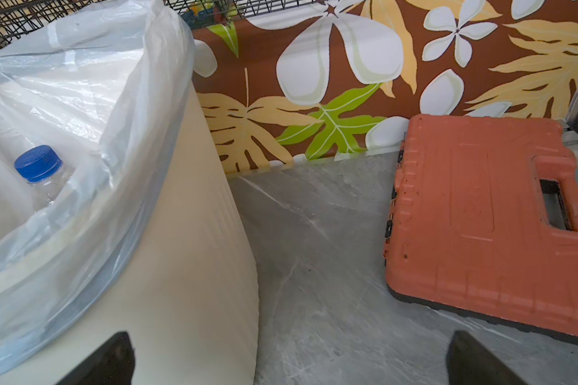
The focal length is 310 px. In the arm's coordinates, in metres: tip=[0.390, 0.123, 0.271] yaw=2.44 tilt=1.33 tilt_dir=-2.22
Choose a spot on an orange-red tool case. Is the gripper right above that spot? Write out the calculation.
Orange-red tool case: at (495, 249)
Going straight down, the gripper lands: below the image
Offset right in the image ≈ 0.169 m
Offset up in the image ≈ 0.153 m
Image right, in the arm's axes = (cos(yaw), sin(yaw)) = (cos(2.44), sin(2.44)) = (-0.764, 0.645)
Image up, in the arm's axes = (-sin(yaw), cos(yaw)) = (-0.645, -0.764)
Move = offset right · image right + offset up · image up = 0.169 · (-0.764, 0.645) + 0.153 · (-0.645, -0.764) = (-0.228, -0.008) m
Target = tip + move = (0.390, 0.123) + (-0.228, -0.008) = (0.162, 0.115) m
Length of the move = √((-0.228)² + (-0.008)²) = 0.228 m
Lined up (within 0.02 m)? 0.228 ≥ 0.02, so no
